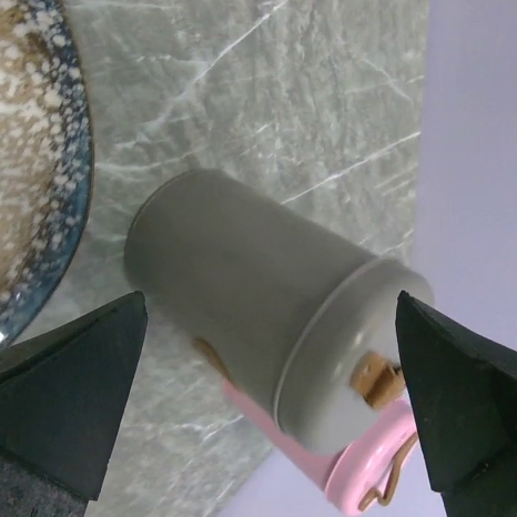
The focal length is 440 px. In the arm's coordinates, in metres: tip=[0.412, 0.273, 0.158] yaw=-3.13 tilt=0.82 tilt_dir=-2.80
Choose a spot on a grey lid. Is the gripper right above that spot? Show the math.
Grey lid: pixel (317, 408)
Going straight down, the gripper lands at: (101, 184)
Gap right in the image ~ 0.015 m
Gap up in the image ~ -0.065 m
Image right, in the arm's axes = (cos(yaw), sin(yaw)) = (cos(-3.13), sin(-3.13)) = (-1.000, -0.012)
Image up, in the arm's axes = (-sin(yaw), cos(yaw)) = (0.012, -1.000)
Move = gap right * image right + gap up * image up = 0.015 * (-1.000, -0.012) + (-0.065) * (0.012, -1.000) = (-0.016, 0.065) m
Target = tip + move = (0.412, 0.273) + (-0.016, 0.065) = (0.396, 0.338) m
Length of the move = sqrt((-0.016)**2 + 0.065**2) = 0.067 m
Lined up (within 0.02 m)? 0.067 >= 0.02, so no
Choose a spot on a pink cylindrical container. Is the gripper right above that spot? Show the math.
Pink cylindrical container: pixel (355, 477)
Going straight down, the gripper lands at: (101, 184)
Gap right in the image ~ 0.083 m
Gap up in the image ~ -0.240 m
Image right, in the arm's axes = (cos(yaw), sin(yaw)) = (cos(-3.13), sin(-3.13)) = (-1.000, -0.012)
Image up, in the arm's axes = (-sin(yaw), cos(yaw)) = (0.012, -1.000)
Move = gap right * image right + gap up * image up = 0.083 * (-1.000, -0.012) + (-0.240) * (0.012, -1.000) = (-0.086, 0.239) m
Target = tip + move = (0.412, 0.273) + (-0.086, 0.239) = (0.326, 0.512) m
Length of the move = sqrt((-0.086)**2 + 0.239**2) = 0.254 m
Lined up (within 0.02 m)? 0.254 >= 0.02, so no
